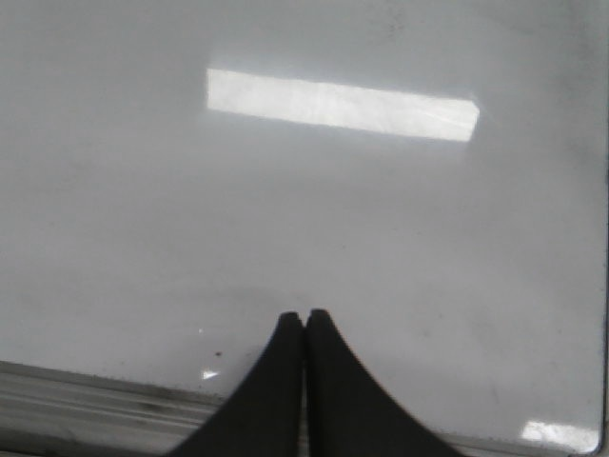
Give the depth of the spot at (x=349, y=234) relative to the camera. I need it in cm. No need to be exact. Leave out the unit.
17
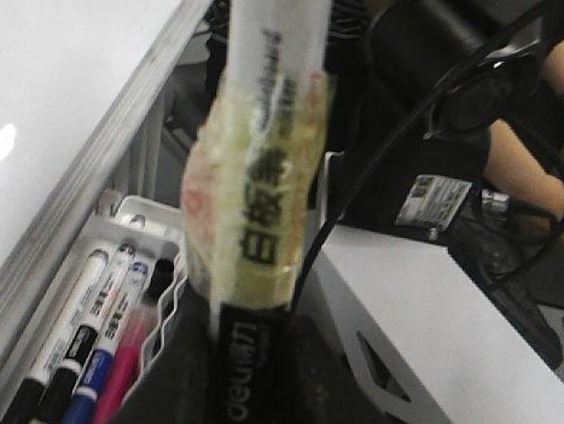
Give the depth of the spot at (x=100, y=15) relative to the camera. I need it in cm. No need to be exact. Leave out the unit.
34
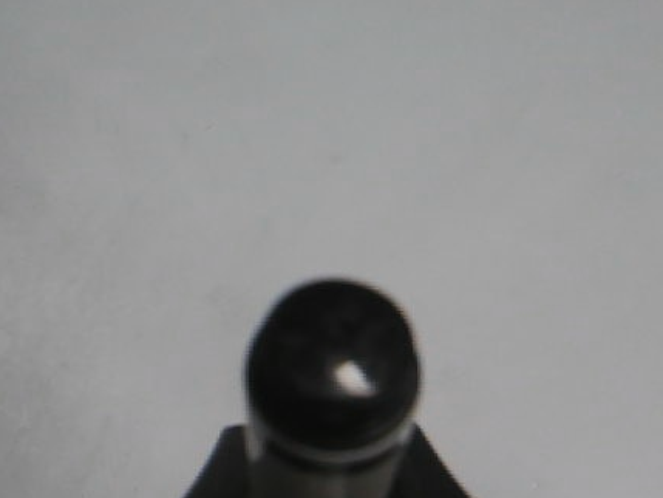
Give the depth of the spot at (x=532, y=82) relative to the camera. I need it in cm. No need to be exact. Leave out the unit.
36
